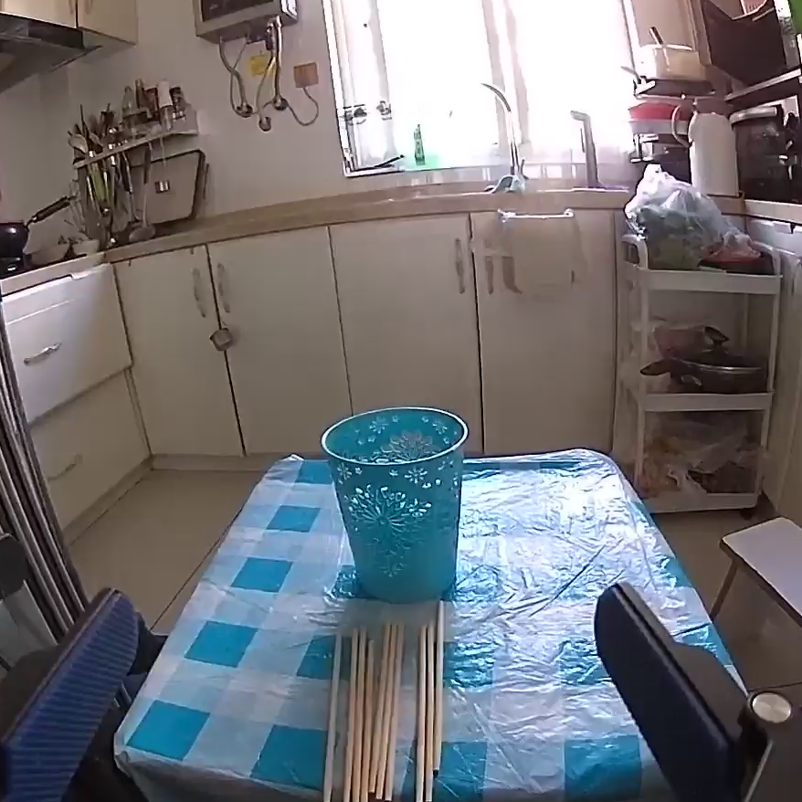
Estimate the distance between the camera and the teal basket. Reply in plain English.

Looking through the camera, the teal basket is about 48.5 centimeters away.

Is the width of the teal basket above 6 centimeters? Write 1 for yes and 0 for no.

1

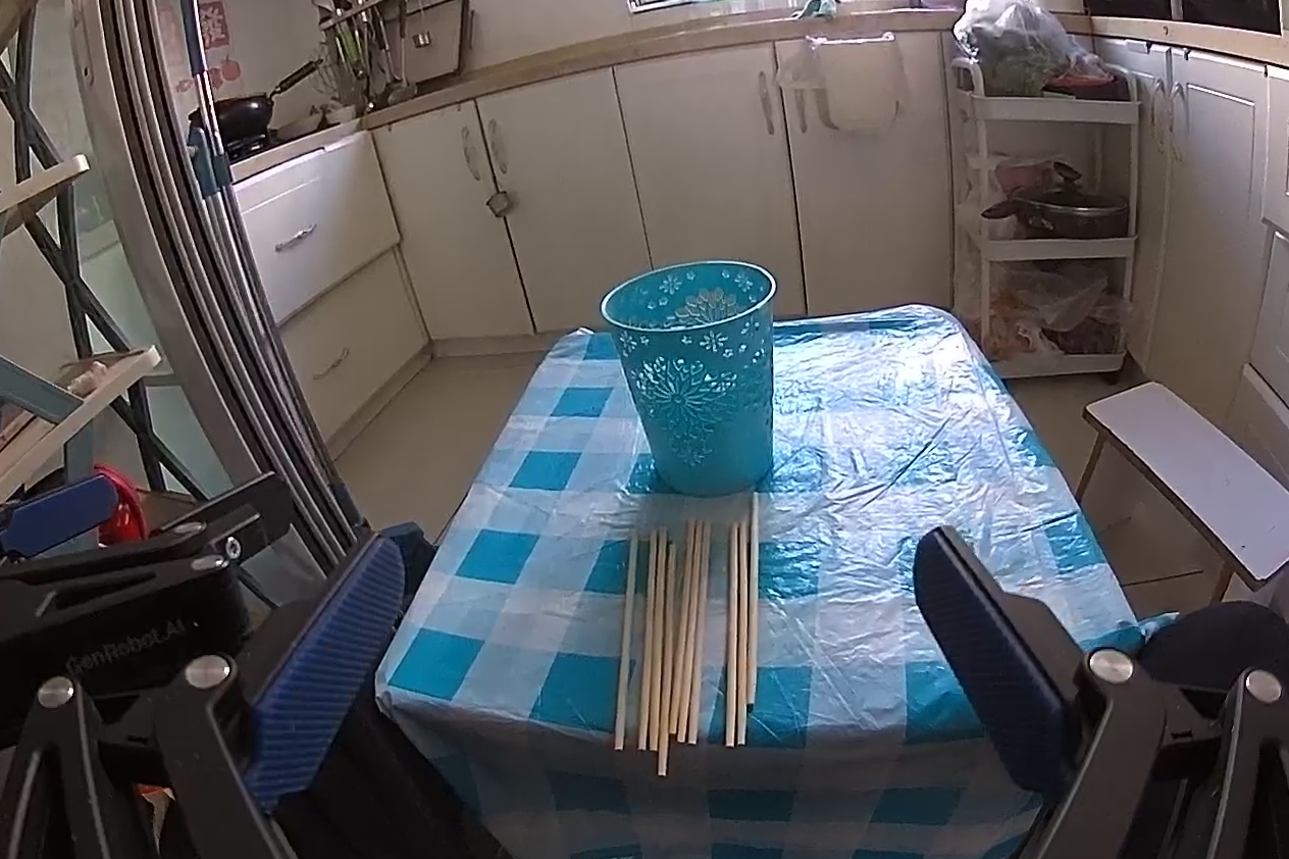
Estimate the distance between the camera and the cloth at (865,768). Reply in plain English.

Looking through the camera, the cloth at (865,768) is about 29.7 centimeters away.

